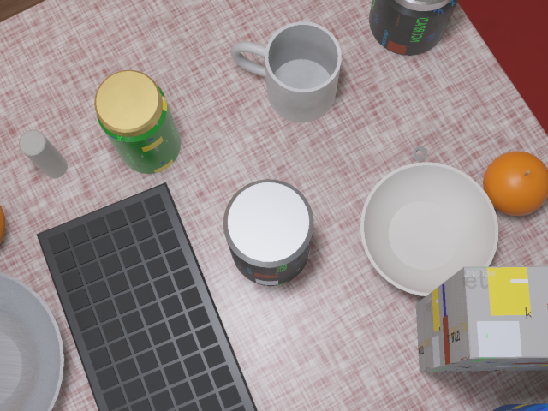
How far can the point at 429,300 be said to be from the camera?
669mm

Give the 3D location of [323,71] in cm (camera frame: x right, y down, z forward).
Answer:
(4.9, -13.3, 79.2)

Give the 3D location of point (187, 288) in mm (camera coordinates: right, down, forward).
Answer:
(-79, 76, 731)

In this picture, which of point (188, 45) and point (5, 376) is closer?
point (5, 376)

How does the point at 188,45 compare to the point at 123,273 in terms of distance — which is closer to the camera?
the point at 123,273

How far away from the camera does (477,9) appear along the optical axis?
1.81 m

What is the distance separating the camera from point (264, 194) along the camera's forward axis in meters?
0.65

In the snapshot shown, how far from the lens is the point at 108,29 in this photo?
811mm

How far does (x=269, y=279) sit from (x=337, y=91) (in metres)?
0.21

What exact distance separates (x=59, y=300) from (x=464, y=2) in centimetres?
136.8

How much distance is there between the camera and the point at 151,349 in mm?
715

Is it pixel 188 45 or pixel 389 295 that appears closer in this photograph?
pixel 389 295

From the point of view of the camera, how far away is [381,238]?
0.74 m

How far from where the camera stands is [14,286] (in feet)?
2.33

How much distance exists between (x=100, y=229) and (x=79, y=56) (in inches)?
7.33

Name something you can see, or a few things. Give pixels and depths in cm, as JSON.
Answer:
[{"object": "jar", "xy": [138, 121], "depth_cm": 65.9}, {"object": "bowl", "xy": [427, 226], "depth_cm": 75.3}]

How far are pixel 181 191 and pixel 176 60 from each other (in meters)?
0.14

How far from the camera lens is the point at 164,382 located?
27.96 inches
